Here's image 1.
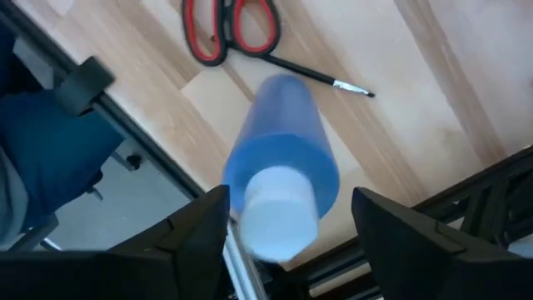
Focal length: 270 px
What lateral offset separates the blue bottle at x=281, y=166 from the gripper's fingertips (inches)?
left: 0.2 in
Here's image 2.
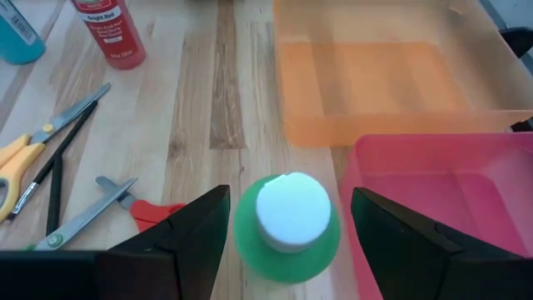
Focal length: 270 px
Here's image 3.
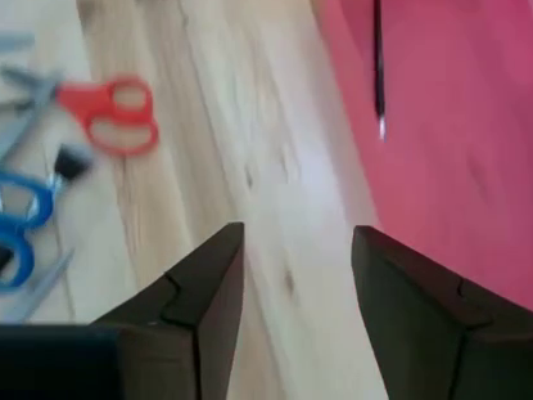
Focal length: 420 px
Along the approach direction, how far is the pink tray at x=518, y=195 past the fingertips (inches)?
about 7.2 in
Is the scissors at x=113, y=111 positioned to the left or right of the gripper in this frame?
left
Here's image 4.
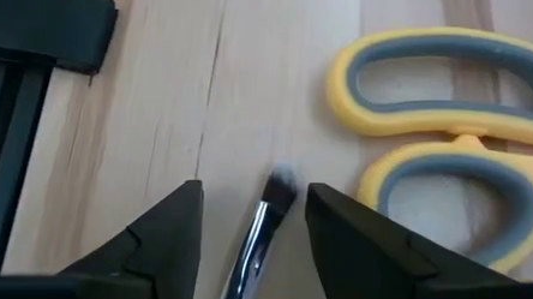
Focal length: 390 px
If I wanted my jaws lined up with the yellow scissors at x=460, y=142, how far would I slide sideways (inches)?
right: 2.0 in
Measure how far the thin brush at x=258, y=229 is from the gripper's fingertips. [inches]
about 0.5 in
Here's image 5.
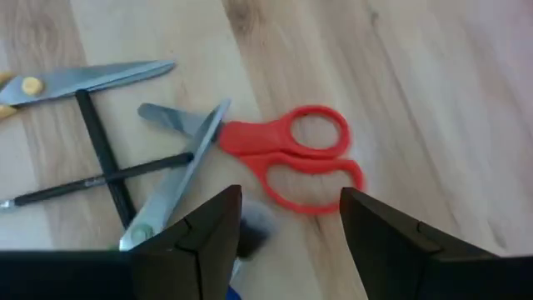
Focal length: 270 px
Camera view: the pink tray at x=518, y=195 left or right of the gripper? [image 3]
right
